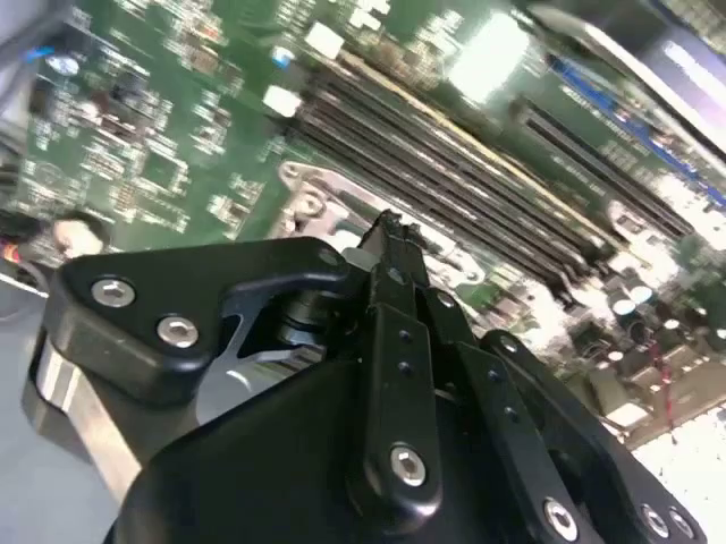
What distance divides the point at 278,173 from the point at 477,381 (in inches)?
4.90

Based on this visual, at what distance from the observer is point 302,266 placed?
10.2 centimetres

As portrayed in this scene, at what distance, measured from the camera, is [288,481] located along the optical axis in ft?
0.20

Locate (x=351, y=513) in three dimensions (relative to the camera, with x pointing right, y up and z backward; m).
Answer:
(-0.001, -0.033, -0.060)

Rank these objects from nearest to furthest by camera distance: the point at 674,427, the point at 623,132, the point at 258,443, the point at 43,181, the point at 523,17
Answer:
the point at 258,443 < the point at 523,17 < the point at 623,132 < the point at 43,181 < the point at 674,427

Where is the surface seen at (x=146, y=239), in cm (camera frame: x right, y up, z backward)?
(-9.7, 1.4, -20.4)

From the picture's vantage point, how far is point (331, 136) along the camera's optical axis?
169 millimetres

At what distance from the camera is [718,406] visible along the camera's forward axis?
19.9cm

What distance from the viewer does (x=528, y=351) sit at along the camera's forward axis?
0.384ft

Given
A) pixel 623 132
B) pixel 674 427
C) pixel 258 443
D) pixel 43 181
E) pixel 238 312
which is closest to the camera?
pixel 258 443

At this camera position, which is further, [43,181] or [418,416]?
[43,181]

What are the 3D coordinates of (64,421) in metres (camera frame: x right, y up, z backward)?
(-0.050, -0.025, -0.075)

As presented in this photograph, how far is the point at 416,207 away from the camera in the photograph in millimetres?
187

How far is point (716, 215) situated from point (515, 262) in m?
0.08

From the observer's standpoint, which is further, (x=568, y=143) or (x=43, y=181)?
(x=43, y=181)

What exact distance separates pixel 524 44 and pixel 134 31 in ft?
0.43

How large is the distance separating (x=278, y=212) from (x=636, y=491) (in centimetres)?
15.4

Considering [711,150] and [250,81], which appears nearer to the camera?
[711,150]

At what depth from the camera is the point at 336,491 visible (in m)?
0.06

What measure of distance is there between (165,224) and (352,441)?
16.2 cm

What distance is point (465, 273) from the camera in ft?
0.67

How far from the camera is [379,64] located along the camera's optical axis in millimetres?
155

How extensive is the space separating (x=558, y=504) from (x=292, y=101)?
0.433 ft
